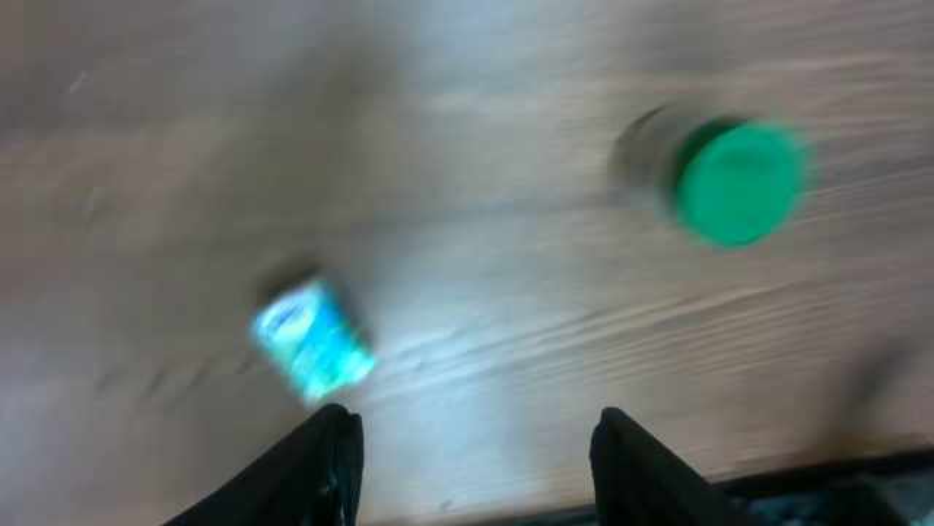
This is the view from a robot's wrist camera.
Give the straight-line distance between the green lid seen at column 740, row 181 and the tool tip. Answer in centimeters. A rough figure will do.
Looks like 21 centimeters.
